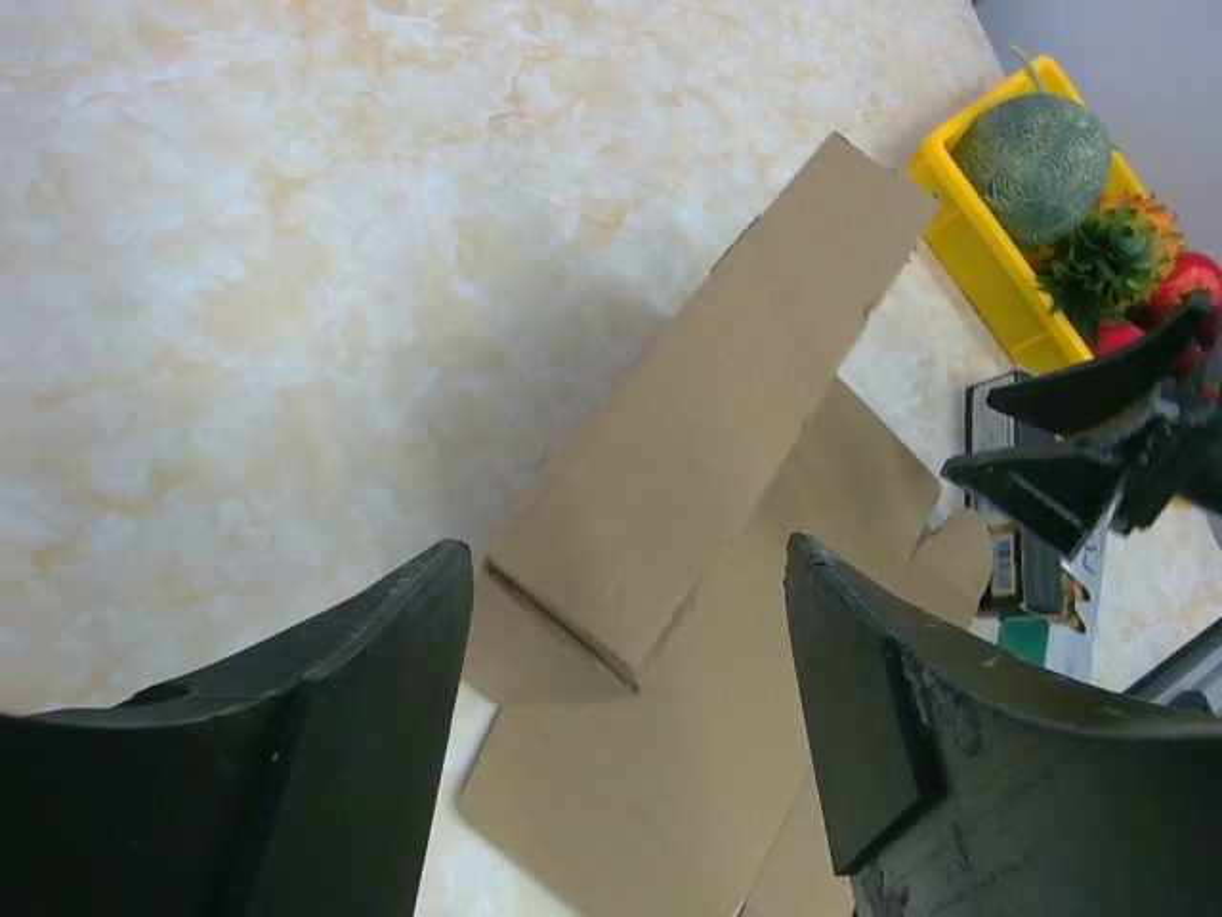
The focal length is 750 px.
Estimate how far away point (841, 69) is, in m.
0.65
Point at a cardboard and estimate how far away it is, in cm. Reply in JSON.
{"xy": [592, 574], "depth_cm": 22.5}
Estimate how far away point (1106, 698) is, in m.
0.07
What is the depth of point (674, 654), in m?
0.43
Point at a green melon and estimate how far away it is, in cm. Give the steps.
Location: (1033, 153)
Edge pixels: (985, 112), (1091, 211)
Size in pixels = √((1091 - 985)² + (211 - 112)²) = 145 px
Real size ≈ 11.5 cm
Distance from the camera = focal length × real size / size in pixels = 750 × 11.5 / 145 = 59.5 cm
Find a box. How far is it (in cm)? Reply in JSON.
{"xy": [965, 237], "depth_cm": 60.6}
